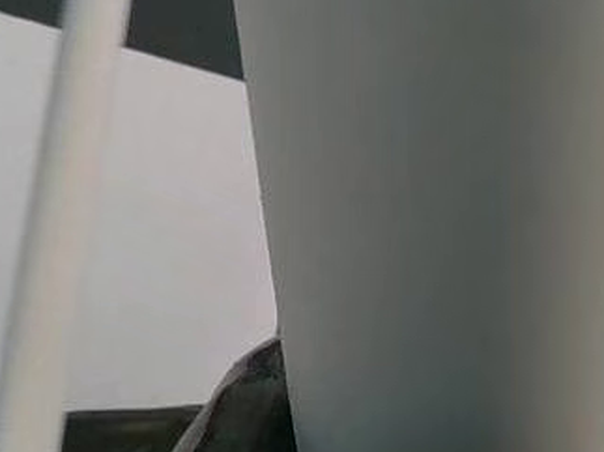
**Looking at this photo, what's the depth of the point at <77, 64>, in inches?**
14.1 in

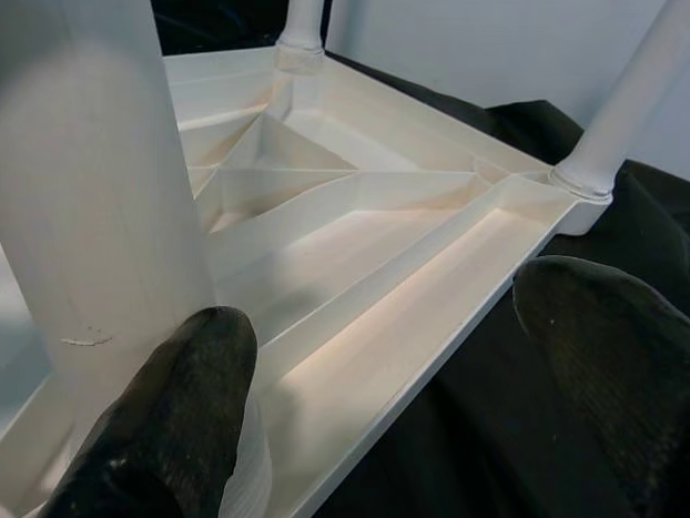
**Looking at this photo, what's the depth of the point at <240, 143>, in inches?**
11.9 in

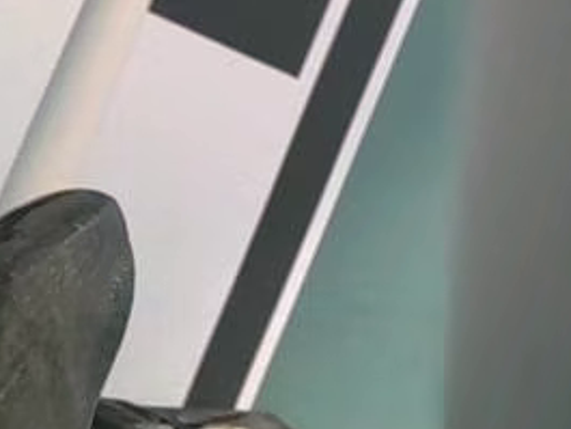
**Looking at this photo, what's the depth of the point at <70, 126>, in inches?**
15.0 in

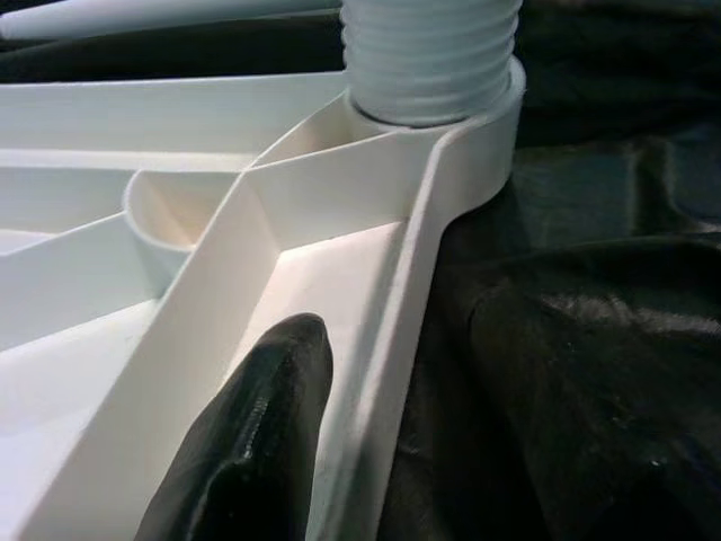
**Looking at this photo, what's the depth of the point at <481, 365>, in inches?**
4.0 in

